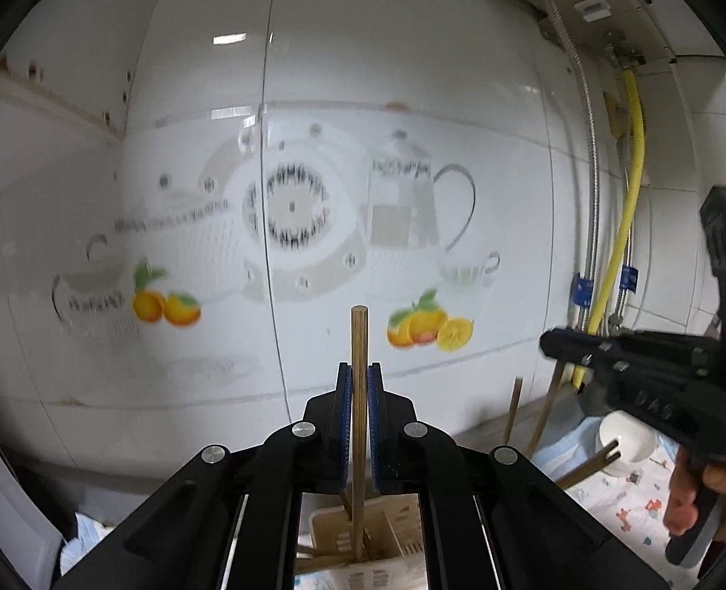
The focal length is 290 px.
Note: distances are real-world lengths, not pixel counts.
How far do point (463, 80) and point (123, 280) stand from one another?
14.74 inches

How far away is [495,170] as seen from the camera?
26.5 centimetres

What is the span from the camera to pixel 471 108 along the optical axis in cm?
24.1

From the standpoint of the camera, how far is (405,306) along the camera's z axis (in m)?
0.269

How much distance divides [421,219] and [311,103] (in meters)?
0.140

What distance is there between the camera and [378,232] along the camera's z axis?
0.245 m

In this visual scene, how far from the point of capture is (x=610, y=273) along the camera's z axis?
323mm

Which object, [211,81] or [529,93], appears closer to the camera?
[211,81]

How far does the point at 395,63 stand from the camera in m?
0.210

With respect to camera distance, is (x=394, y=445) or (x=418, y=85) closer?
(x=394, y=445)

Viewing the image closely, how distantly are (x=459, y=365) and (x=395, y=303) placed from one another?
0.376 ft

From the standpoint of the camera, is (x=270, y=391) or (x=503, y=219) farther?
(x=503, y=219)

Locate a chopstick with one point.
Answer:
[359,351]

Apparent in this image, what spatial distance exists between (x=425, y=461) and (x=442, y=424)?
291mm

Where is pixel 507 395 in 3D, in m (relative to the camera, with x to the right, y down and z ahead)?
(0.198, 0.138, 0.351)

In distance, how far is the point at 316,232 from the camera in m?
0.229

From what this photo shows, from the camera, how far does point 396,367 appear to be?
0.926ft

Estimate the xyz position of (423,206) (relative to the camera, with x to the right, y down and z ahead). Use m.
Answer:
(0.055, -0.080, 0.251)
